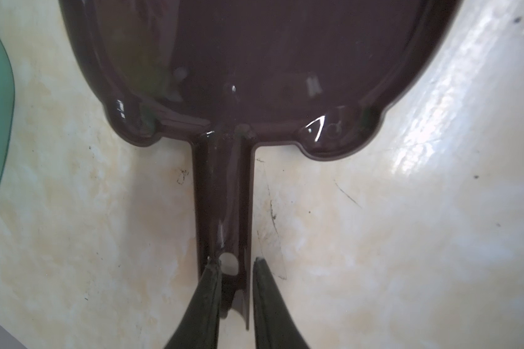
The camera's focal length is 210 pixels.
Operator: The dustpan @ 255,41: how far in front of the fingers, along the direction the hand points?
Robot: about 4.3 cm
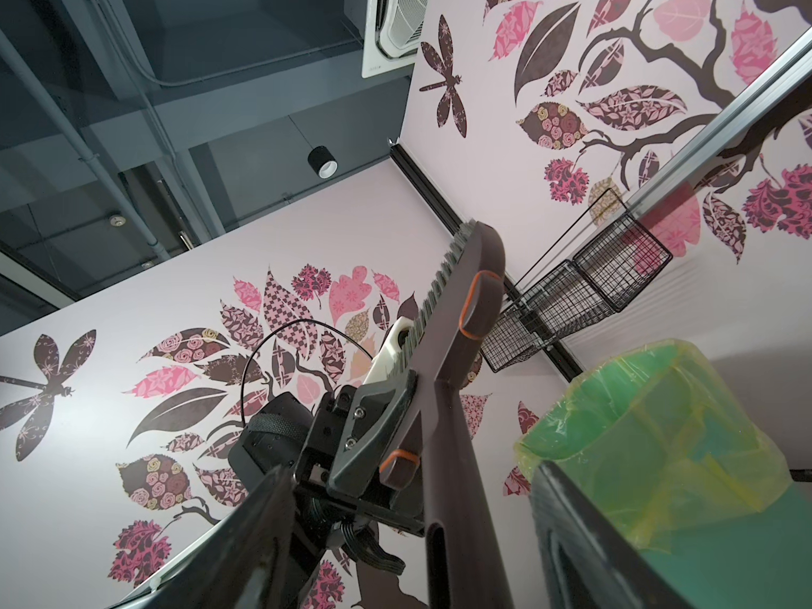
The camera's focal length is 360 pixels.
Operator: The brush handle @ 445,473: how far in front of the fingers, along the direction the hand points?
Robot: about 1.7 cm
